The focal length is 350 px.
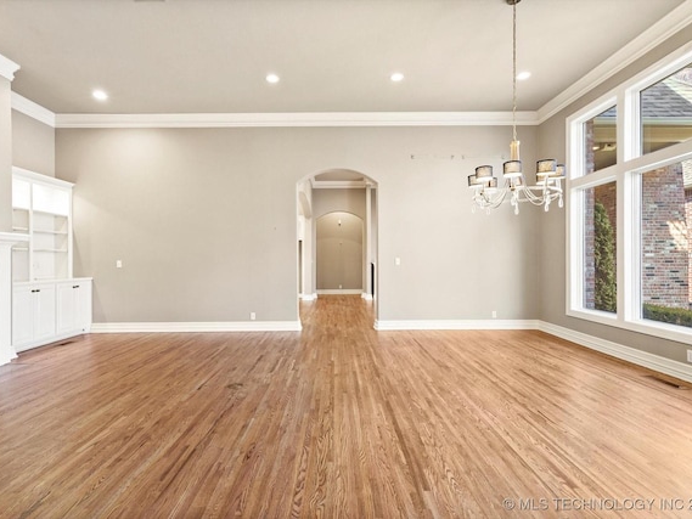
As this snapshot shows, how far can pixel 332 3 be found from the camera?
3.34m

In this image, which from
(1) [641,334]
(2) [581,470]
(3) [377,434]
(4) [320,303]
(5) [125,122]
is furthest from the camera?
(4) [320,303]

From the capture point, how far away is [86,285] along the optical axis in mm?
5719

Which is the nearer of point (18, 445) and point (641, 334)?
point (18, 445)

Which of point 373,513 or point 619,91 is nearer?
point 373,513

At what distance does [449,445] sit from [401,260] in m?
4.02

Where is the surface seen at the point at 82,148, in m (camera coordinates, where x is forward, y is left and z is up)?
(5.81, 4.49, 1.88)

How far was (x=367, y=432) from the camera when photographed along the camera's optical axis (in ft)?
8.07

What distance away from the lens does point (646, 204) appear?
4259mm

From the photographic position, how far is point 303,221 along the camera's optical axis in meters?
10.9

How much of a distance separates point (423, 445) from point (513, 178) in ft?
8.24

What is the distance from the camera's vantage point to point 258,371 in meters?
3.82

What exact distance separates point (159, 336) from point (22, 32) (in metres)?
4.20

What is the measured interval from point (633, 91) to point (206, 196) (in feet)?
20.2

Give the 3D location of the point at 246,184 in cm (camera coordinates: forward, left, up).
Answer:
(603, 173, 131)

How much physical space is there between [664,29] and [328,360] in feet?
16.7

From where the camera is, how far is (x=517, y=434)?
2464 millimetres

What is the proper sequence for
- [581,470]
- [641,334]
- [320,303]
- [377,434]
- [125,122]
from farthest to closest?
[320,303] > [125,122] > [641,334] > [377,434] > [581,470]

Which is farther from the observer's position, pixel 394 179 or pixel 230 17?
pixel 394 179

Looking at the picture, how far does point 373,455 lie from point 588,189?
502 centimetres

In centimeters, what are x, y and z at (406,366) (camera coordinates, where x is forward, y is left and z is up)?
(402, -69, -122)

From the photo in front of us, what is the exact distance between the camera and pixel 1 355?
4.02 m

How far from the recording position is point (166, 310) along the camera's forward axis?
19.4 feet
